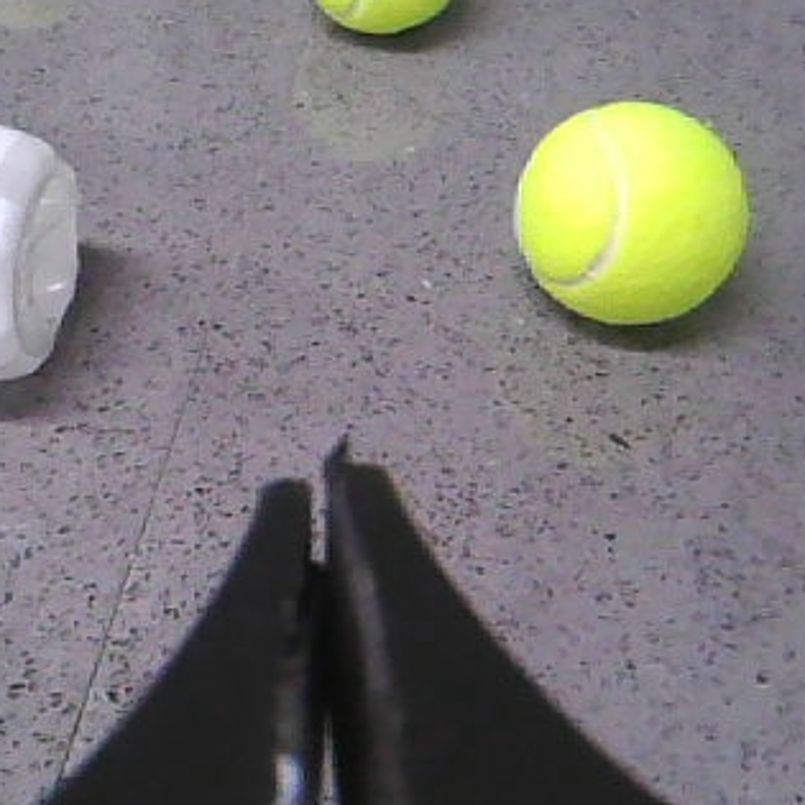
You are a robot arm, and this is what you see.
gripper aperture needed for the tennis ball at (632, 200), in mm? Use a full sentence.
The breadth of the tennis ball at (632, 200) is about 66 mm.
How much distance separates the camera from the tennis ball at (632, 200), in mm? Use a full sentence.
From the look of it, the tennis ball at (632, 200) is 352 mm from the camera.
